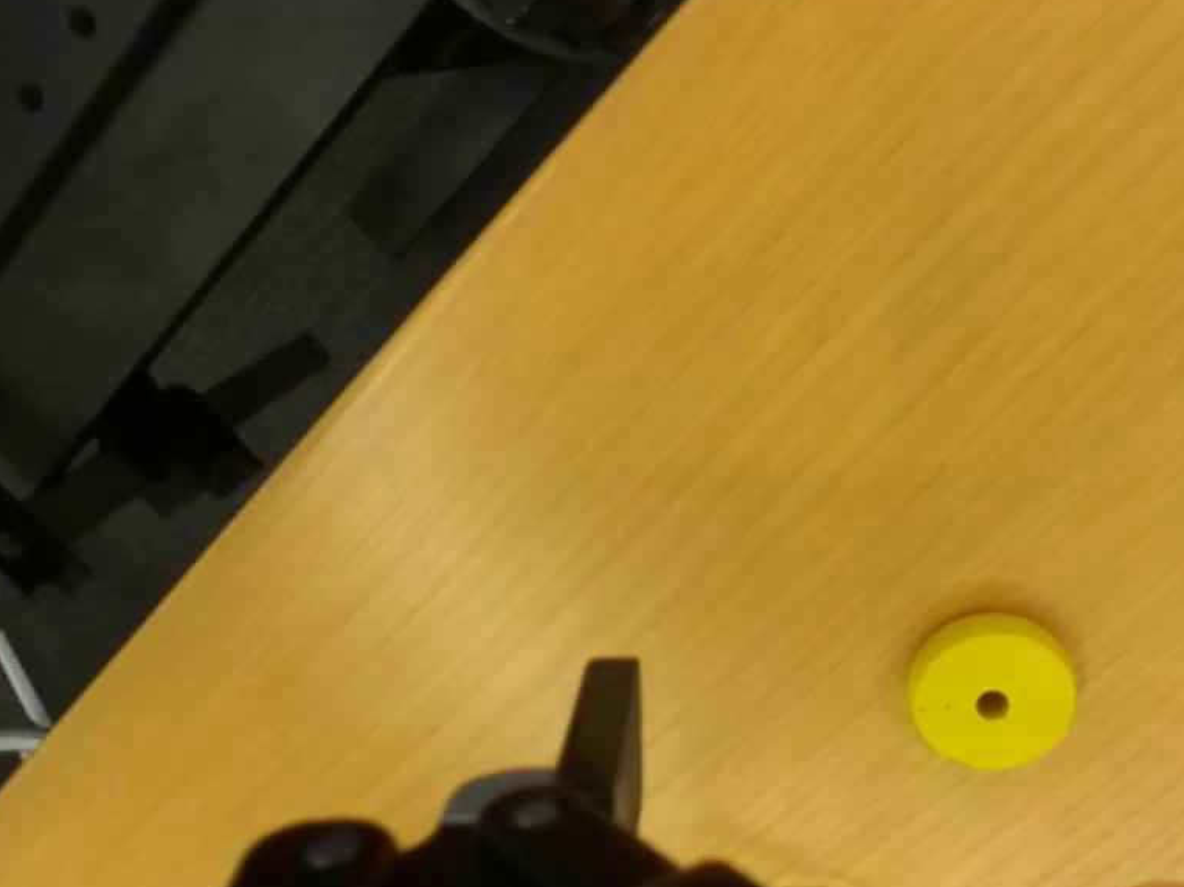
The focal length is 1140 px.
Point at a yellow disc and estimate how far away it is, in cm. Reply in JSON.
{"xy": [987, 675], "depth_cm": 25.4}
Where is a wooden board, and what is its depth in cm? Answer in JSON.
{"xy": [967, 315], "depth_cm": 22.7}
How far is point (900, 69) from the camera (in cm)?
20.8
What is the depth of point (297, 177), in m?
0.327
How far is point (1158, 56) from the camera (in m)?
0.205
